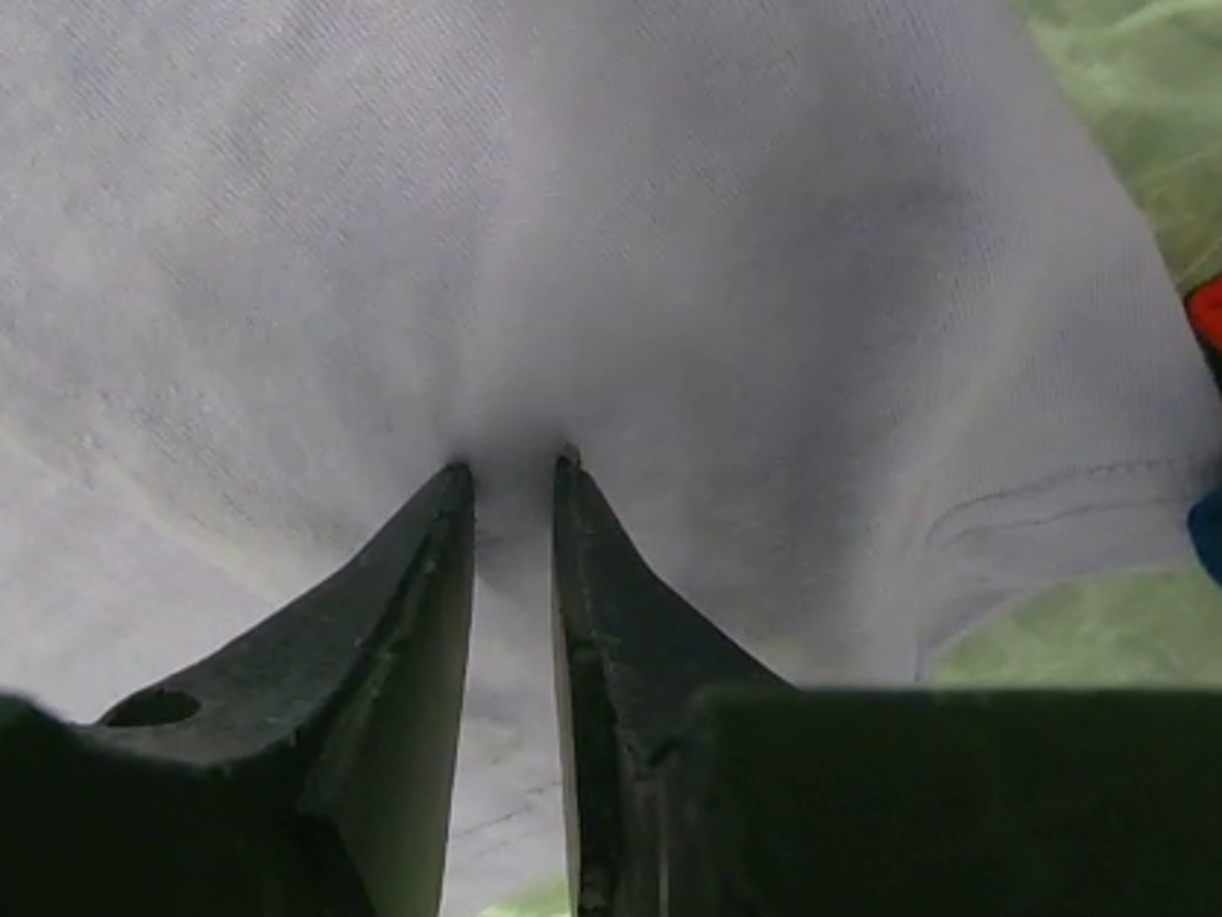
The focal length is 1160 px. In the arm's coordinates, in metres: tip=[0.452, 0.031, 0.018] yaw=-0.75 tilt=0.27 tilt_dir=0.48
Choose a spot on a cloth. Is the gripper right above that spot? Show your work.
Cloth: pixel (186, 98)
Spot straight below the gripper: (507, 467)
Offset right in the image ≈ -0.031 m
Offset up in the image ≈ 0.054 m
Image right, in the arm's axes = (cos(yaw), sin(yaw)) = (cos(-0.75), sin(-0.75)) = (0.732, -0.682)
Image up, in the arm's axes = (-sin(yaw), cos(yaw)) = (0.682, 0.732)
Move = offset right × image right + offset up × image up = -0.031 × (0.732, -0.682) + 0.054 × (0.682, 0.732) = (0.014, 0.061) m
Target = tip + move = (0.452, 0.031) + (0.014, 0.061) = (0.466, 0.092) m
Distance to move = √(0.014² + 0.061²) = 0.063 m
Lined up (within 0.02 m)? 0.063 ≥ 0.02, so no
